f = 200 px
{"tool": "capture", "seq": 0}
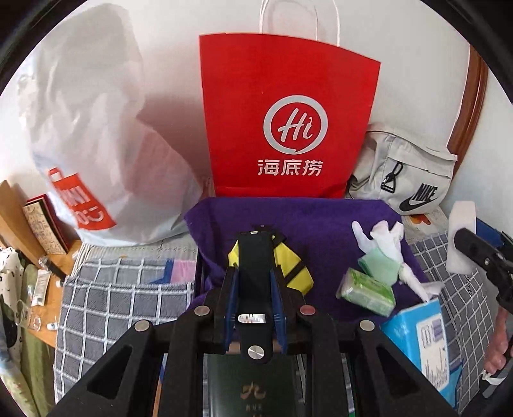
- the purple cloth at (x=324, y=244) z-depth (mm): 291
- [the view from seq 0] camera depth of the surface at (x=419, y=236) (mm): 318
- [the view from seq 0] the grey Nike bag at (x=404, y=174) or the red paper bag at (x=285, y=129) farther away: grey Nike bag
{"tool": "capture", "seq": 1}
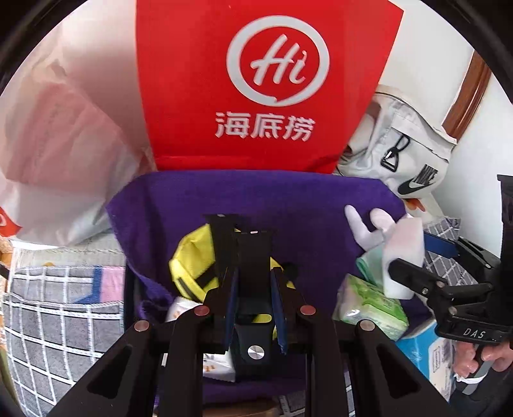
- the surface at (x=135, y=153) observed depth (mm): 178
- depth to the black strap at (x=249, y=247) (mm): 131
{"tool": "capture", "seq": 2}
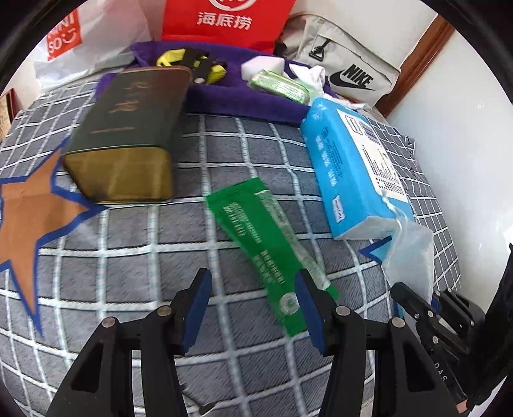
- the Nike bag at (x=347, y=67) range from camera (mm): 296
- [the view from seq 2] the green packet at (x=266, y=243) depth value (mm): 149
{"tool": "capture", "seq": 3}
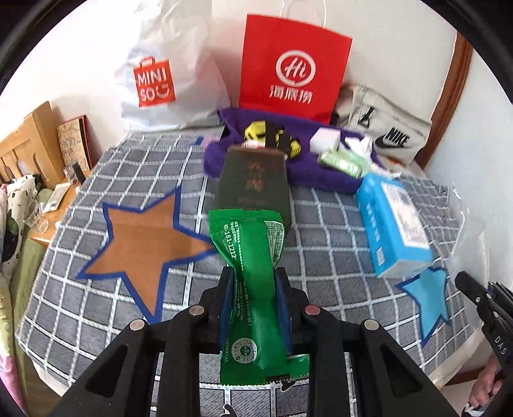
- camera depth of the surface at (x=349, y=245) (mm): 250
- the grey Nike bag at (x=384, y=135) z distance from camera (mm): 396
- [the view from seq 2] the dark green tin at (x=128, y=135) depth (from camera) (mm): 86
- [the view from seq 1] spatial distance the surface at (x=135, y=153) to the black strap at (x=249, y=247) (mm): 164
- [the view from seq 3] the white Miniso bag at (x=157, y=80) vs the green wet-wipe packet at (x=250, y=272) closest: green wet-wipe packet
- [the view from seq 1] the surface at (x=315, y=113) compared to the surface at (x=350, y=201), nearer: surface at (x=315, y=113)
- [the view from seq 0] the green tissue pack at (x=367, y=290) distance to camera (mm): 197
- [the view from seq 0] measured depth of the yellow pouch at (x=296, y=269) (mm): 235
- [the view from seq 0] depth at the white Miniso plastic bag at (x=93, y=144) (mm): 126
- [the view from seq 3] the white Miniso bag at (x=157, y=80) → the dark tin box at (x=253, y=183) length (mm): 279
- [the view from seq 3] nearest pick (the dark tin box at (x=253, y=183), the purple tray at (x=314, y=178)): dark tin box
